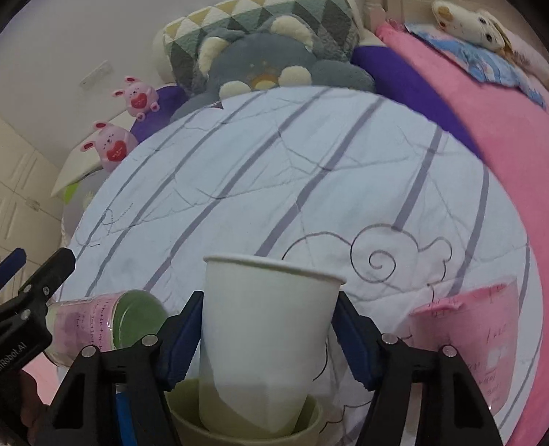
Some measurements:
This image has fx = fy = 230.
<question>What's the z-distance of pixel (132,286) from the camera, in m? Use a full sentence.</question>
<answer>In this image, the depth of pixel (132,286) is roughly 0.161 m.</answer>
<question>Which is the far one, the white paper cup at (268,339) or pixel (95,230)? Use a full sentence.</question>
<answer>Between the white paper cup at (268,339) and pixel (95,230), the object deeper in the scene is pixel (95,230).</answer>
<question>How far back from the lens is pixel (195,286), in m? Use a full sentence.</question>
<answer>The camera sees pixel (195,286) at a depth of 0.148 m.</answer>
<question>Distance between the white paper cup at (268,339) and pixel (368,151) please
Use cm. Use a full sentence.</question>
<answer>As the crow flies, the white paper cup at (268,339) to pixel (368,151) is 15.5 cm.</answer>
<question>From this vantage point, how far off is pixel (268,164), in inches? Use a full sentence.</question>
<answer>Seen from the camera, pixel (268,164) lies at a depth of 7.1 in.</answer>
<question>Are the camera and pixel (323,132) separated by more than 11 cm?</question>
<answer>Yes</answer>
